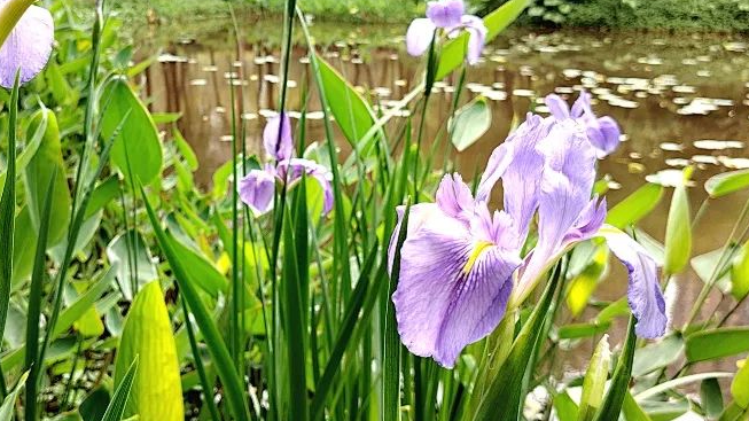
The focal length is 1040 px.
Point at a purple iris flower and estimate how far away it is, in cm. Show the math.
Position in the image: (493, 242)
Endpoints: (399, 324), (615, 138)
Size in pixels = √((615 - 399)² + (324 - 138)²) = 285 px
True size ≈ 12.5 cm
Depth = focal length · true size / size in pixels = 1040 · 12.5 / 285 = 45.6 cm
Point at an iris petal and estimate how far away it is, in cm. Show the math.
Position in the image: (640, 285)
Endpoints: (615, 228), (658, 336)
Size in pixels = √((658 - 615)² + (336 - 228)²) = 116 px
True size ≈ 5.1 cm
Depth = focal length · true size / size in pixels = 1040 · 5.1 / 116 = 45.7 cm
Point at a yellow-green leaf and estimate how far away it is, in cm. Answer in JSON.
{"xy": [153, 392], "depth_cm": 60.3}
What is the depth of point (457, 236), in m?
0.457
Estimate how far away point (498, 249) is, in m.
0.452
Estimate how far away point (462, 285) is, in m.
0.448
